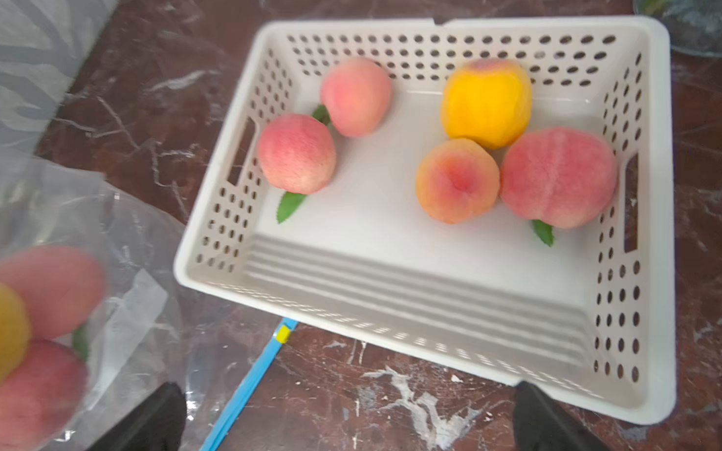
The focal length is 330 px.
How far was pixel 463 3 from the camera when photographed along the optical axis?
0.384 m

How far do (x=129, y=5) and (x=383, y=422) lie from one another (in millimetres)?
700

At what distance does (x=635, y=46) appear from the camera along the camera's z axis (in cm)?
25.6

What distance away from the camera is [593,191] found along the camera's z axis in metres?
0.246

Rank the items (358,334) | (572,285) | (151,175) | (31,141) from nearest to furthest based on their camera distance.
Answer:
(358,334)
(572,285)
(151,175)
(31,141)

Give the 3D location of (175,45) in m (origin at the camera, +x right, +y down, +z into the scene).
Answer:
(-0.283, -0.256, 0.475)

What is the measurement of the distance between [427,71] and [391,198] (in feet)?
0.414

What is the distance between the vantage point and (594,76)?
295 millimetres

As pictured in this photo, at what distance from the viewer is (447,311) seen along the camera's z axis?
29.8 cm

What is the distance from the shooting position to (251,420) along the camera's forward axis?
12.16 inches

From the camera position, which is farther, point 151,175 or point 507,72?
point 151,175

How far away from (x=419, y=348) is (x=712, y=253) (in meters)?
0.248

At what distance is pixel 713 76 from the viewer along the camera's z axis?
12.00 inches

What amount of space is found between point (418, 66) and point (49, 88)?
24.38 inches

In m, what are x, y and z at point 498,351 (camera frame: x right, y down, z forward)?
(0.112, 0.096, 0.282)

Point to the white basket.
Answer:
[394,334]

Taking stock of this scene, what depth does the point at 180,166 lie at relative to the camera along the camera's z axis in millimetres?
408

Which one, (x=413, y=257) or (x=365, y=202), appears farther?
(x=365, y=202)
